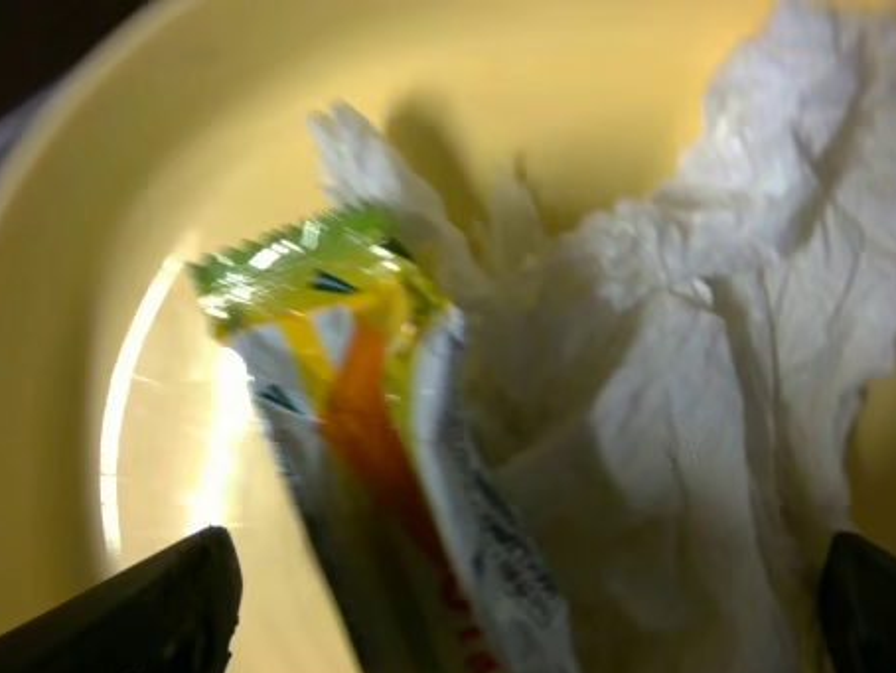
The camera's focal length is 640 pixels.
From fingertips to the yellow plate located at (85, 445), what's the distance? I need it in centimeters. -> 7.9 centimeters
